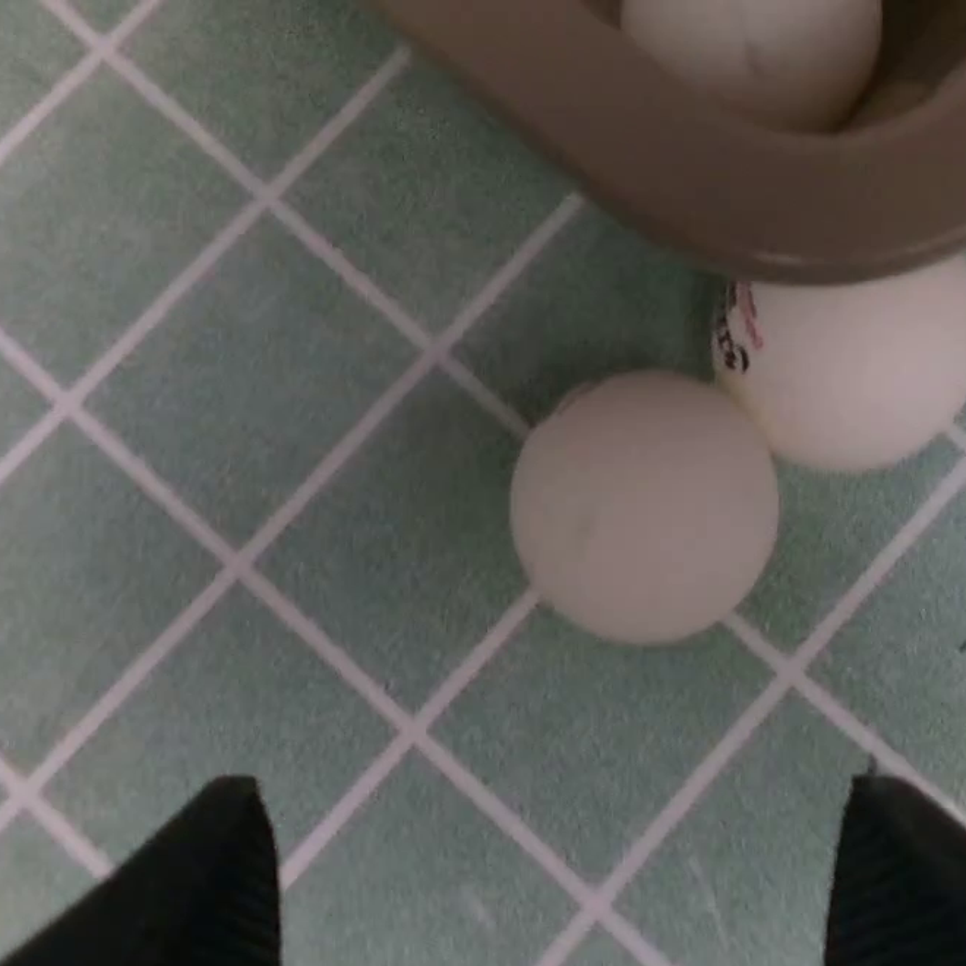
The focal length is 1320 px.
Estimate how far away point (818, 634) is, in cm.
21.8
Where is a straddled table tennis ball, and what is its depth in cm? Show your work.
Location: (646, 488)
Edge pixels: (644, 372), (644, 643)
Size in the image = 643 - 372 = 271 px
Physical size ≈ 4.0 cm
Distance = focal length * physical size / size in the image = 1320 * 4.0 / 271 = 19.5 cm
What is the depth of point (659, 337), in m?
0.228
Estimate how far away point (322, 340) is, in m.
0.229
